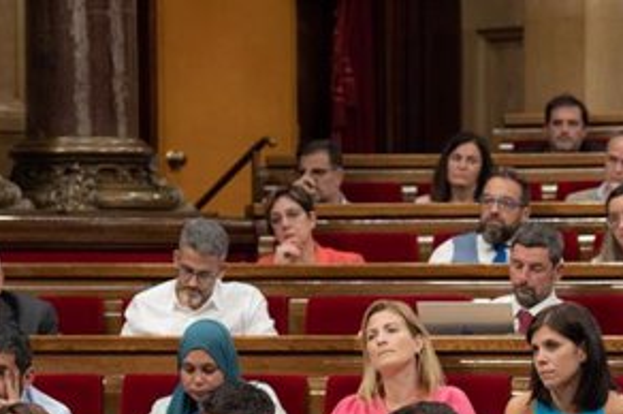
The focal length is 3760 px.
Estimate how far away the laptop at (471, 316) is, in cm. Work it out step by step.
Edges: (418, 318), (515, 318)
True span ~ 26.4 cm
Span in pixels = 515 - 418 = 97 px
Depth = focal length * true span / span in pixels = 3760 * 26.4 / 97 = 1023.3 cm
